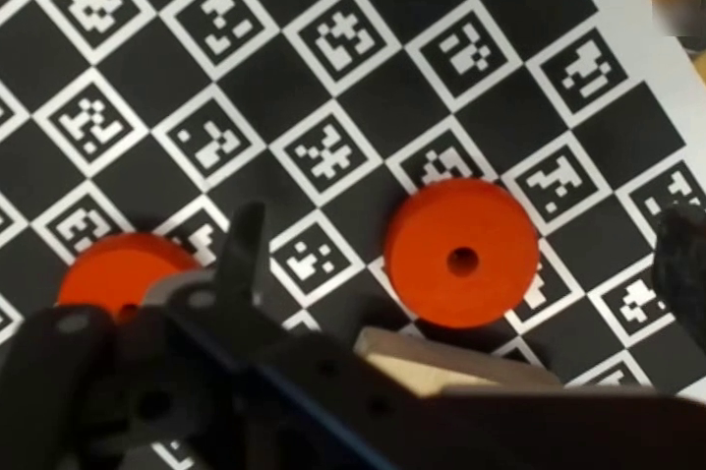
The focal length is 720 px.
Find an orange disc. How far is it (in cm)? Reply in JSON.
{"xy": [459, 250], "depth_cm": 17.6}
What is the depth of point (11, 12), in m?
0.163
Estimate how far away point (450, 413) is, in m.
0.082
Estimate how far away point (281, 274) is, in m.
0.183
